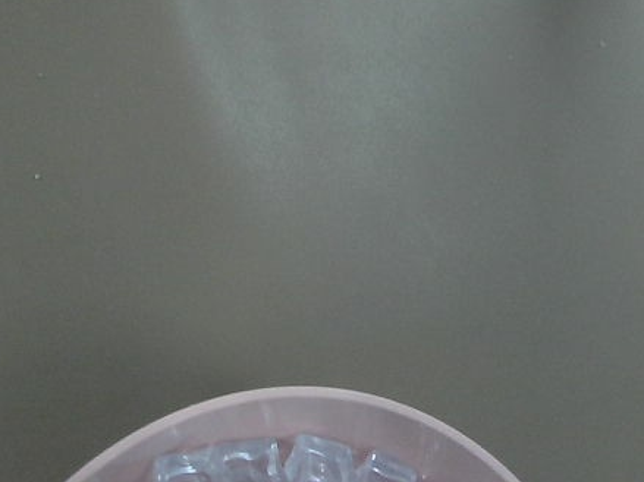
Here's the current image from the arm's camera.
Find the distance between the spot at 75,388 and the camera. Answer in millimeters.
298 millimeters
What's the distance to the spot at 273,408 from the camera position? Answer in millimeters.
236 millimeters
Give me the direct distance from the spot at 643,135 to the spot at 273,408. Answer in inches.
12 inches
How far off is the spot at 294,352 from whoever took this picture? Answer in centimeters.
32 centimeters
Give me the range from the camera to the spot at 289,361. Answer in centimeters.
32 centimeters
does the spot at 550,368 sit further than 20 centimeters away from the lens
Yes
